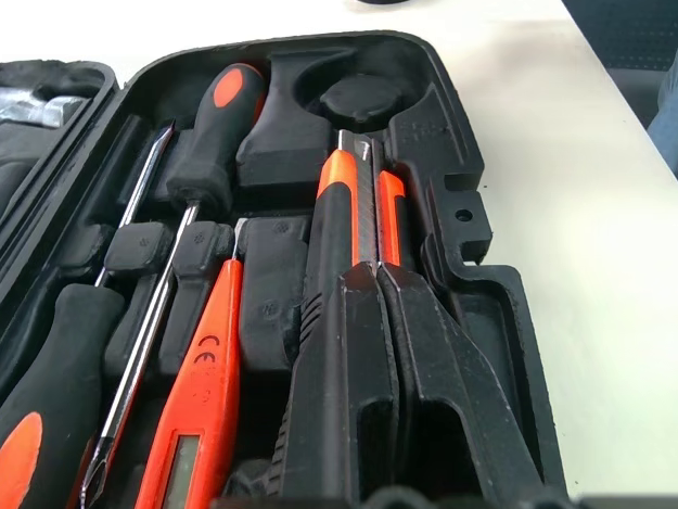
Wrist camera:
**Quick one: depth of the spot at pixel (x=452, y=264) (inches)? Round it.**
Roughly 4in from the viewpoint.

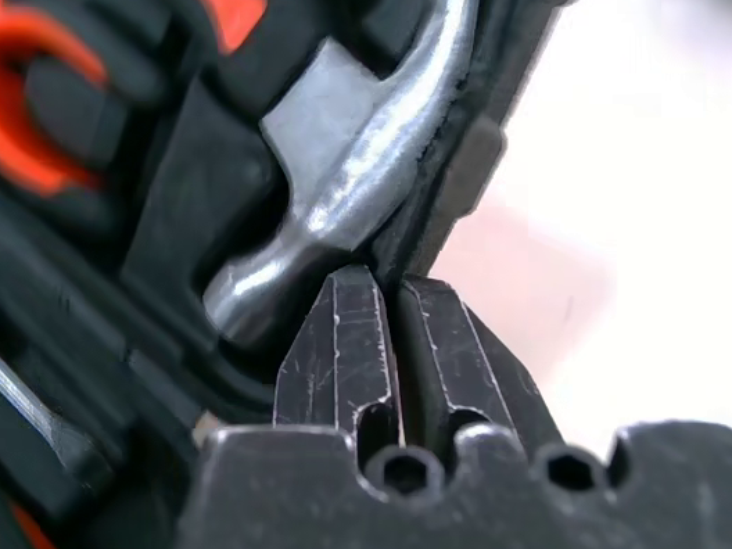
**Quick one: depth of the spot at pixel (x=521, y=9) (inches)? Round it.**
Roughly 4in from the viewpoint.

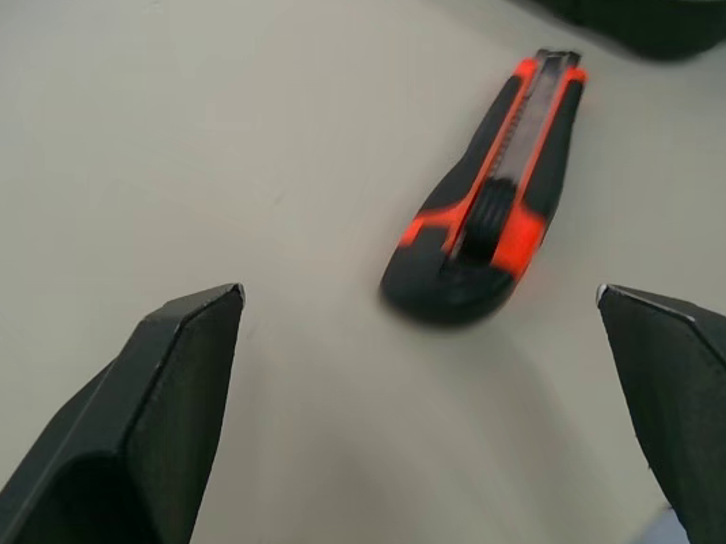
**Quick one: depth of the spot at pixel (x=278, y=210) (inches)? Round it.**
Roughly 7in from the viewpoint.

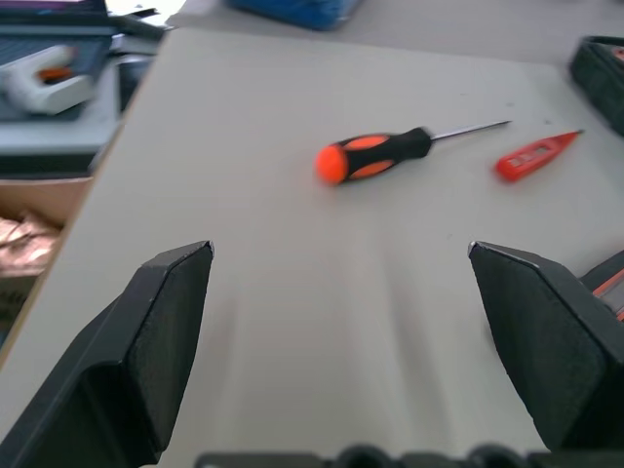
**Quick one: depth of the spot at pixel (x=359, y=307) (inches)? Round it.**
Roughly 7in from the viewpoint.

